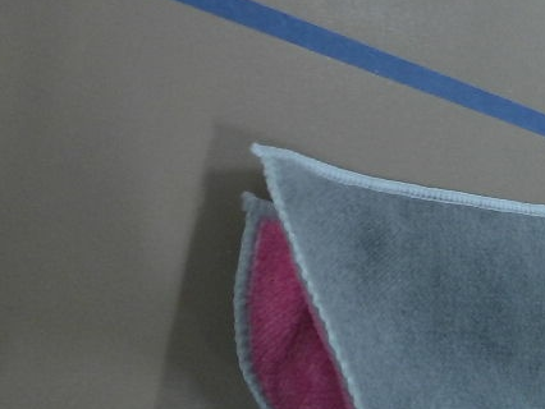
Give the depth of pixel (477,141) relative to the camera.
[a] 1152 millimetres [b] 537 millimetres [c] 2471 millimetres [d] 250 millimetres
Answer: d
Given 300 millimetres, is pixel (27,367) nearer the camera than that?
[a] Yes [b] No
Answer: a
I'd like the distance from the camera to pixel (133,381).
[a] 196 millimetres [b] 314 millimetres
Answer: a
How much is the distance from pixel (384,196) to pixel (477,141)?
[a] 39 millimetres [b] 56 millimetres
Answer: b
What's the camera's distance to pixel (213,308)?
[a] 206 millimetres [b] 142 millimetres
Answer: a
What distance separates pixel (27,367) from pixel (476,30)?
[a] 99 millimetres [b] 215 millimetres
Answer: b
Which is the far one, pixel (63,368) or pixel (384,196)?
[a] pixel (63,368) [b] pixel (384,196)
Answer: b
